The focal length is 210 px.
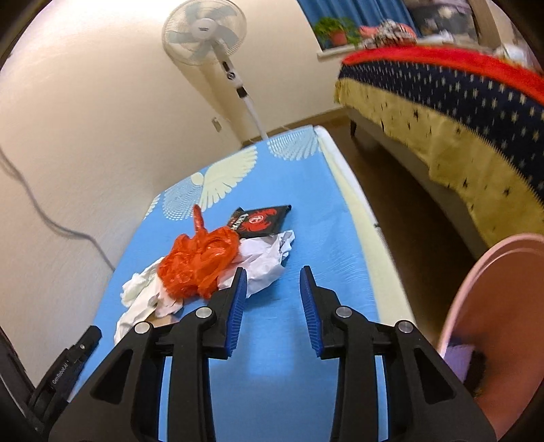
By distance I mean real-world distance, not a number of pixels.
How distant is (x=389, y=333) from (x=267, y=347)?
111mm

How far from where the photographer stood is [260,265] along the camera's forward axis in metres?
0.16

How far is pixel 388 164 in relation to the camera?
83.4 centimetres

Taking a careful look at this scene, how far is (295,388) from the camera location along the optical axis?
0.372 ft

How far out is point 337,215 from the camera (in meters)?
0.21

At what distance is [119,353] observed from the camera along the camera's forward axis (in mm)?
49

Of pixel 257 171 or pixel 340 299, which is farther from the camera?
pixel 257 171

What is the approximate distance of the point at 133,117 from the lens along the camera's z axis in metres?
0.49

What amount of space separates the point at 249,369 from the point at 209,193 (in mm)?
335

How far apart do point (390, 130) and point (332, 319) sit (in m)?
0.62

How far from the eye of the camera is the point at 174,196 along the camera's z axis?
47.1 cm

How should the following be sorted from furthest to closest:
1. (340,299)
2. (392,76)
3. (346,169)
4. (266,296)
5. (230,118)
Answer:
(230,118)
(392,76)
(346,169)
(266,296)
(340,299)

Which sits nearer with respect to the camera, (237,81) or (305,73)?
(237,81)

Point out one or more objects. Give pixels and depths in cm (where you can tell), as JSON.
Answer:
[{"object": "pink bin", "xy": [503, 326]}, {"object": "black packet", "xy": [260, 221], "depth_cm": 24.3}]

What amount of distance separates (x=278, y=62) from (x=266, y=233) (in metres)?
1.35

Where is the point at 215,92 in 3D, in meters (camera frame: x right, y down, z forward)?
(-0.389, -0.899, 1.196)

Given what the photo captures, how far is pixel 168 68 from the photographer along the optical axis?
0.72 meters

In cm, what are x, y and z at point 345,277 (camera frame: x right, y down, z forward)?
(6.1, 4.4, 15.9)
